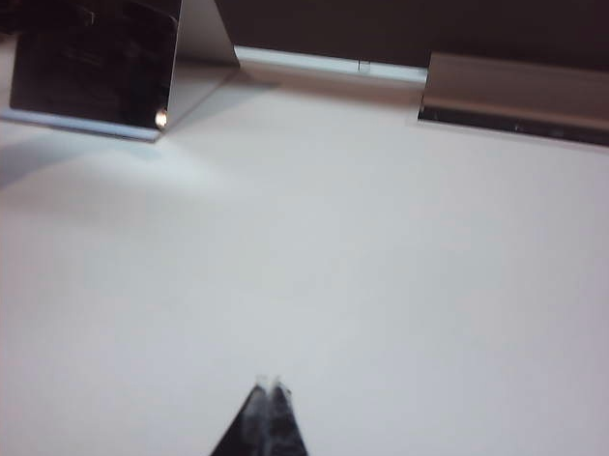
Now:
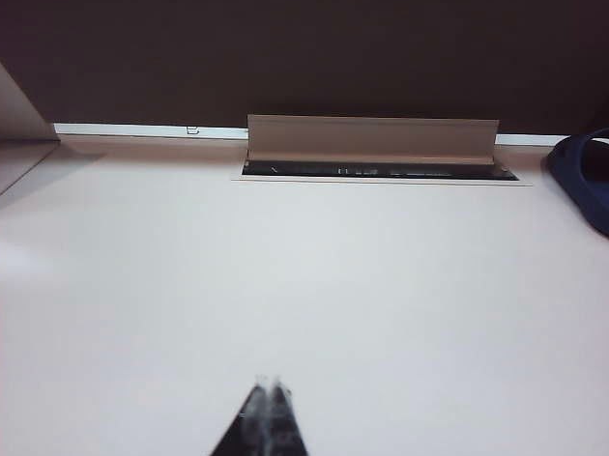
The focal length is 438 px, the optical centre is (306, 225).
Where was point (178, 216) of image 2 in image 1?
[353, 156]
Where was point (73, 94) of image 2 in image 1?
[259, 18]
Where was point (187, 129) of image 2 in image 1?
[358, 65]
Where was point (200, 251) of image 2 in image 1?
[377, 195]
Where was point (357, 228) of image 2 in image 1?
[556, 198]
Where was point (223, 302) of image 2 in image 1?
[404, 253]
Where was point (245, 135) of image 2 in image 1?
[416, 77]
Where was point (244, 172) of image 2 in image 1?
[419, 118]
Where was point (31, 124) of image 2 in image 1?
[217, 45]
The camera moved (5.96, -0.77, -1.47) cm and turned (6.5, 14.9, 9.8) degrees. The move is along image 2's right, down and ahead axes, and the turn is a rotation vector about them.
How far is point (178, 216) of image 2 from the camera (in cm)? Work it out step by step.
In image 1: (353, 156)
Lens distortion: small
Without the rotation = (353, 156) rotated by (-6.5, -14.9, -9.8) degrees = (231, 209)
Parallax in x = 231 - 178 = 53 px
Pixels from centre = 231 - 306 = -75 px
Depth = (focal length * move right - pixels from centre * move ahead) / parallax = (438 * 5.96 - (-75) * (-1.47)) / 53 = (2610.48 - 110.25) / 53 = 2500.23 / 53 = 47.2 cm
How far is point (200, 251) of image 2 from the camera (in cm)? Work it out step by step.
In image 1: (377, 195)
Lens distortion: small
Without the rotation = (377, 195) rotated by (-6.5, -14.9, -9.8) degrees = (261, 243)
Parallax in x = 261 - 200 = 61 px
Pixels from centre = 261 - 306 = -45 px
Depth = (focal length * move right - pixels from centre * move ahead) / parallax = (438 * 5.96 - (-45) * (-1.47)) / 61 = (2610.48 - 66.15) / 61 = 2544.33 / 61 = 41.7 cm
